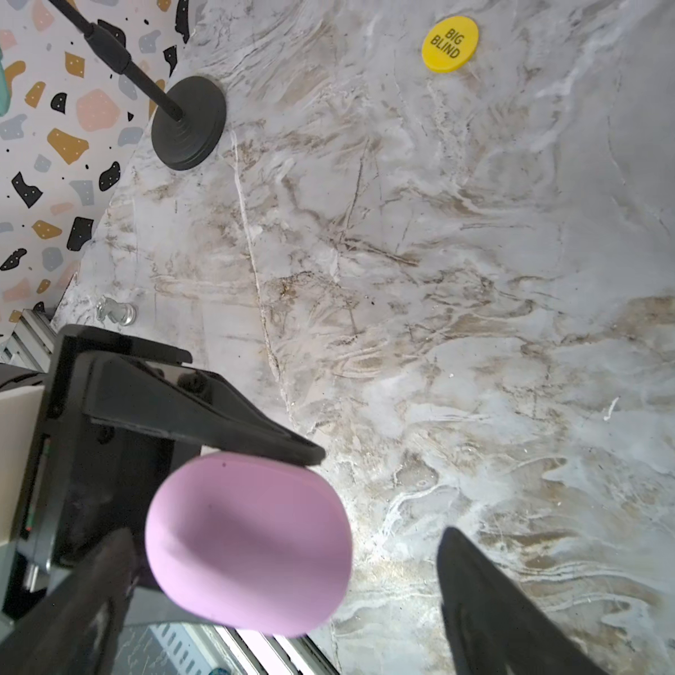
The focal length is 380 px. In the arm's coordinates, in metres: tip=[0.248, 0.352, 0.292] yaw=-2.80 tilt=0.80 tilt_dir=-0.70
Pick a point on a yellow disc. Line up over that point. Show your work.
Yellow disc: pixel (448, 48)
Where the gripper would land: (303, 534)
Gap right in the picture ≈ 0.052 m
Gap up in the picture ≈ 0.355 m
Picture right, in the arm's axes = (cos(yaw), sin(yaw)) = (cos(-2.80), sin(-2.80)) = (-0.942, -0.335)
Picture up, in the arm's axes = (-sin(yaw), cos(yaw)) = (0.335, -0.942)
Move = gap right × picture right + gap up × picture up = 0.052 × (-0.942, -0.335) + 0.355 × (0.335, -0.942) = (0.070, -0.352) m
New position = tip + move = (0.248, 0.352) + (0.070, -0.352) = (0.318, 0.000) m
Distance to move = √(0.070² + (-0.352)²) = 0.359 m
Lined up already (within 0.02 m)? 0.359 ≥ 0.02, so no
